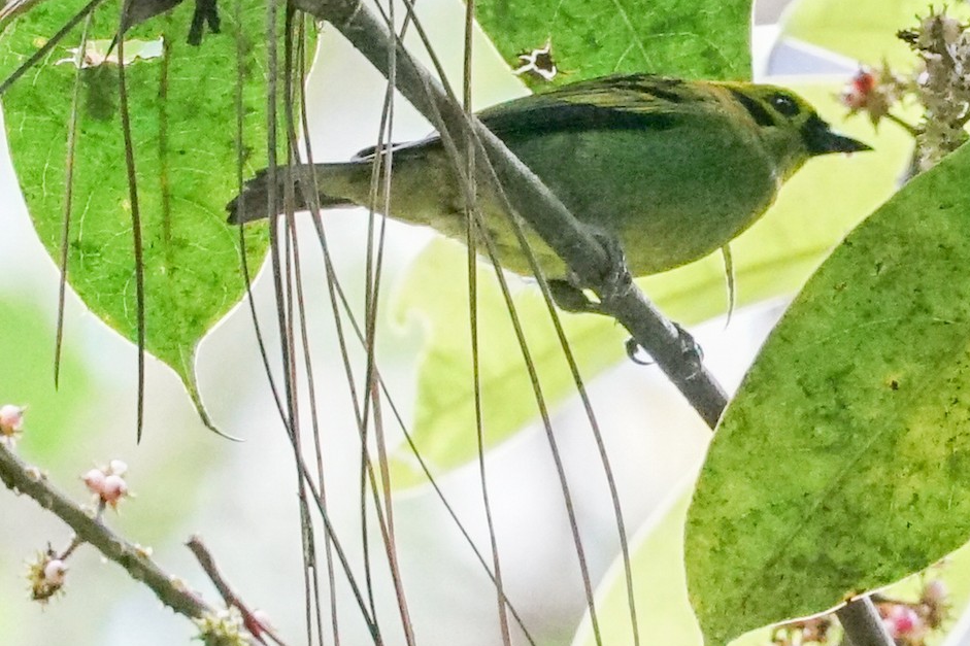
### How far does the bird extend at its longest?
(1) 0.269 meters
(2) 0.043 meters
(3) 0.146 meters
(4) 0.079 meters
3

